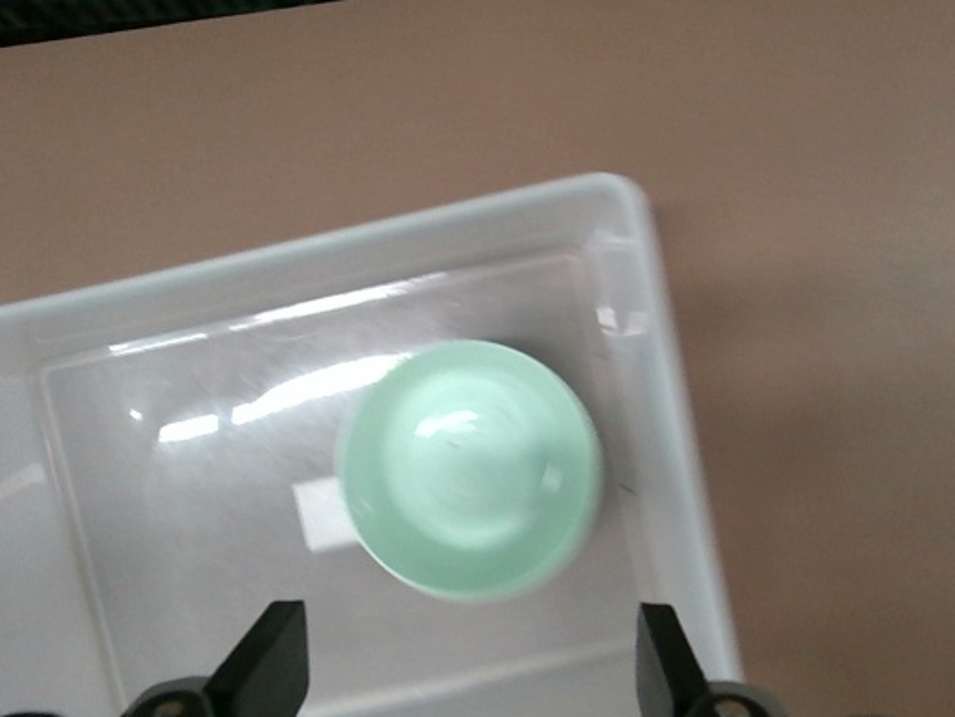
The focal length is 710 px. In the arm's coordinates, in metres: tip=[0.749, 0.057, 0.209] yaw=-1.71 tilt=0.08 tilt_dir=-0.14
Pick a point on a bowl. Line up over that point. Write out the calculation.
Bowl: pixel (468, 470)
Spot straight below the gripper: (496, 506)
Gap right in the image ≈ -0.015 m
Gap up in the image ≈ 0.019 m
Image right, in the arm's axes = (cos(yaw), sin(yaw)) = (cos(-1.71), sin(-1.71)) = (-0.139, -0.990)
Image up, in the arm's axes = (-sin(yaw), cos(yaw)) = (0.990, -0.139)
Move = gap right × image right + gap up × image up = -0.015 × (-0.139, -0.990) + 0.019 × (0.990, -0.139) = (0.021, 0.012) m
Goal = tip + move = (0.749, 0.057) + (0.021, 0.012) = (0.770, 0.069) m
Distance to move = √(0.021² + 0.012²) = 0.024 m
Already lined up (within 0.02 m)? 0.024 ≥ 0.02, so no
